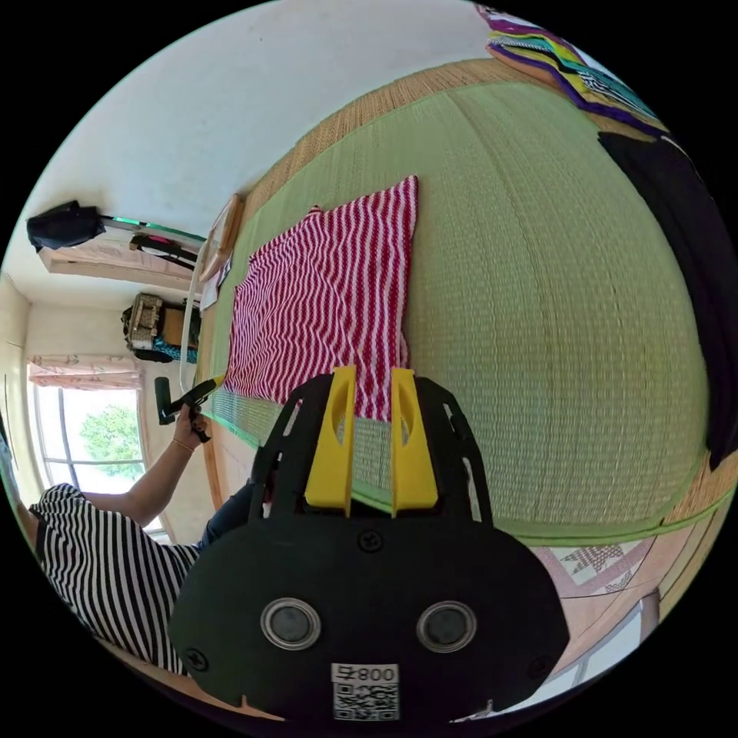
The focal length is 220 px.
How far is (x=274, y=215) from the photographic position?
0.440 metres

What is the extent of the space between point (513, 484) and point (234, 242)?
101.4cm

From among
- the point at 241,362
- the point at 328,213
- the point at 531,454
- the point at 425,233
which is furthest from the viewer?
the point at 241,362

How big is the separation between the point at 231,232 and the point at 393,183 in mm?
769

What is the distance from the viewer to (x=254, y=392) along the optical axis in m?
0.383

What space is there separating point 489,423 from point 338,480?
0.449 feet

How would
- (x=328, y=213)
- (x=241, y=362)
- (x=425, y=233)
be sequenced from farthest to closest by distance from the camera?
(x=241, y=362) > (x=328, y=213) > (x=425, y=233)

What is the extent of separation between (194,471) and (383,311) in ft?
11.106

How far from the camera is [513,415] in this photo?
14.2 cm

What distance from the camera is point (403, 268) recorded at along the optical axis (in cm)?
20.3

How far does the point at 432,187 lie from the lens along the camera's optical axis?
0.187 metres

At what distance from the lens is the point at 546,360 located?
0.425 ft

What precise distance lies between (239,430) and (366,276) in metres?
0.437

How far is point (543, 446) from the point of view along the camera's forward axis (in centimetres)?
12.5

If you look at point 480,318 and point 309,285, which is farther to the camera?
point 309,285

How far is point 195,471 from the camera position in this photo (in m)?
2.207

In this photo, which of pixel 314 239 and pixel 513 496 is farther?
pixel 314 239

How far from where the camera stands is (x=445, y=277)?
0.596ft

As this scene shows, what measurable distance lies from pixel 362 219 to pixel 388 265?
3.68 inches

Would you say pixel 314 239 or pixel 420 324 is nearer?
pixel 420 324

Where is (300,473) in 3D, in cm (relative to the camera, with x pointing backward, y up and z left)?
(-6.6, -3.3, 2.3)

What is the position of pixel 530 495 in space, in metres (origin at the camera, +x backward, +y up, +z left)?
(-0.125, -0.093, -0.125)

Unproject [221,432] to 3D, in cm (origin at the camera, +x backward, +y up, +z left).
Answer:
(-220.0, -68.6, 178.1)
